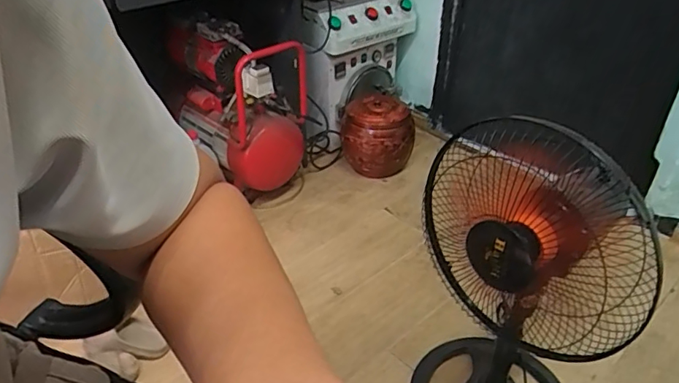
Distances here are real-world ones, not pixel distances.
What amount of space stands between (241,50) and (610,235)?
110.7 centimetres

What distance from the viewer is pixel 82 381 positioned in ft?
1.32

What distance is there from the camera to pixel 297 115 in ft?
5.25

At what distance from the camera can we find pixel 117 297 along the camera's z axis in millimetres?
544

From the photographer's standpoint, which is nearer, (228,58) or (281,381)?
(281,381)

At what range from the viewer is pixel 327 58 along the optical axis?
1.69 metres

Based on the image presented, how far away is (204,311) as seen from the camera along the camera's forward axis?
265mm

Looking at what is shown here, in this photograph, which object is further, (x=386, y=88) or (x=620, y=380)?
(x=386, y=88)

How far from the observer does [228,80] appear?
1.52 meters

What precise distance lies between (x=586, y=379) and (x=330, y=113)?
111.4cm

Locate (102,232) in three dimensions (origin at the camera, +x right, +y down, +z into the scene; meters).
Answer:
(-0.123, 0.021, 0.269)

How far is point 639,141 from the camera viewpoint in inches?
55.90

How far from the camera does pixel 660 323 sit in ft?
4.00

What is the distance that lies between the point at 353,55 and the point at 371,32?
4.08 inches

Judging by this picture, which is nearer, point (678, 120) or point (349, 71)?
point (678, 120)

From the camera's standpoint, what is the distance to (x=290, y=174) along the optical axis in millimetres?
1597

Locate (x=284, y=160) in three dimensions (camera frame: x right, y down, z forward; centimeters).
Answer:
(-16.8, -9.5, 157.8)

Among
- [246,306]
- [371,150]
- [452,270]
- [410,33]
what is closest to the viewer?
[246,306]

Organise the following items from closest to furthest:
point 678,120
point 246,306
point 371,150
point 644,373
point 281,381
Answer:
point 281,381 → point 246,306 → point 644,373 → point 678,120 → point 371,150

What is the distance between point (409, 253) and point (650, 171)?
720mm

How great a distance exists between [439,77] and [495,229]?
141.5cm

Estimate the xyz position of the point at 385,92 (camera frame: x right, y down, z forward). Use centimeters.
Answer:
(16.8, -35.9, 187.3)

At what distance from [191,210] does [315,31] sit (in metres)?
1.43
